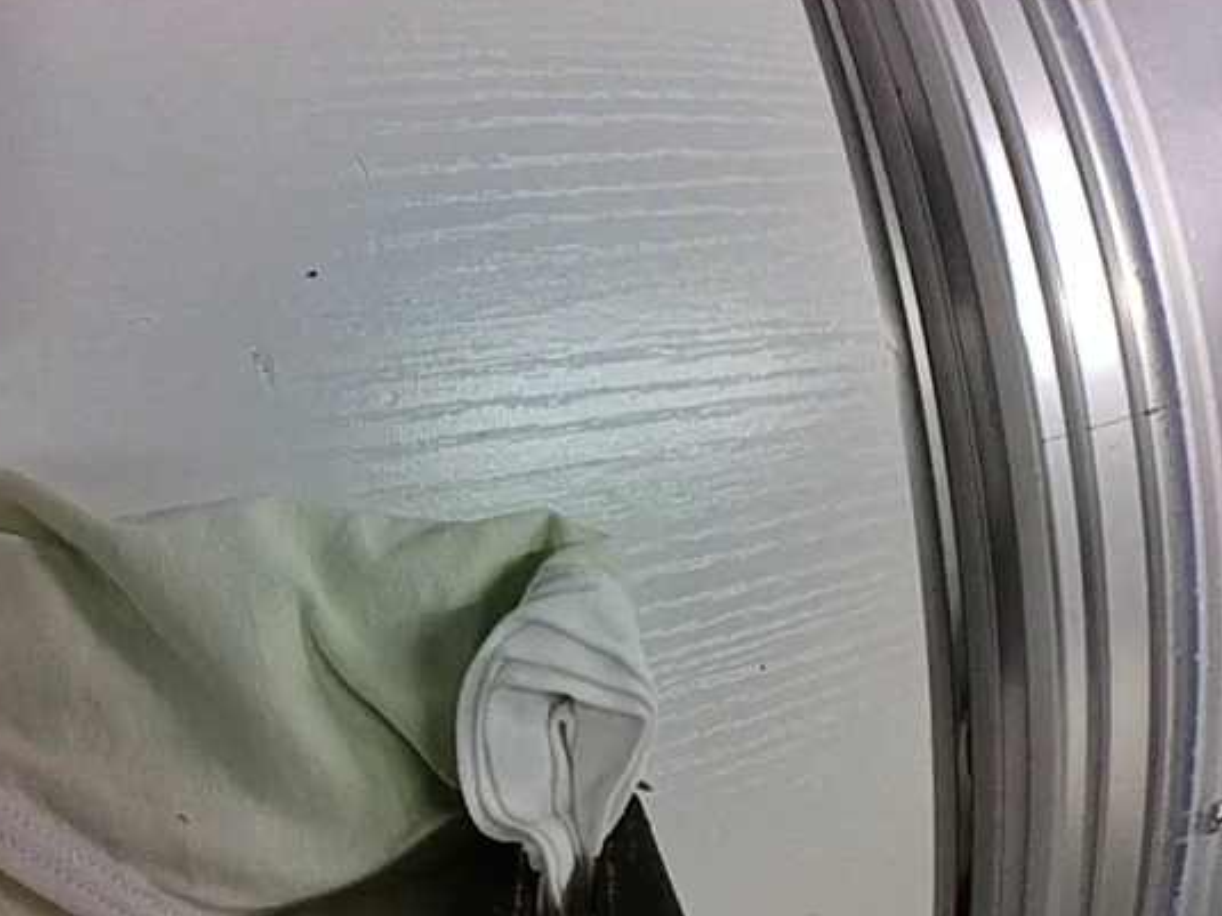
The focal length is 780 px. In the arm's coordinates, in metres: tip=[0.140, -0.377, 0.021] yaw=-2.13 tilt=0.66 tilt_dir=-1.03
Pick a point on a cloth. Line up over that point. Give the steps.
Cloth: pixel (156, 743)
Going straight down, the gripper lands at: (525, 795)
Offset right in the image ~ -0.051 m
Offset up in the image ~ 0.013 m
Image right, in the arm's axes = (cos(yaw), sin(yaw)) = (cos(-2.13), sin(-2.13)) = (-0.531, -0.848)
Image up, in the arm's axes = (-sin(yaw), cos(yaw)) = (0.848, -0.531)
Move = offset right * image right + offset up * image up = -0.051 * (-0.531, -0.848) + 0.013 * (0.848, -0.531) = (0.038, 0.036) m
Goal = tip + move = (0.140, -0.377) + (0.038, 0.036) = (0.178, -0.341) m
Length of the move = sqrt(0.038**2 + 0.036**2) = 0.052 m
Already lined up (within 0.02 m)? 0.052 >= 0.02, so no
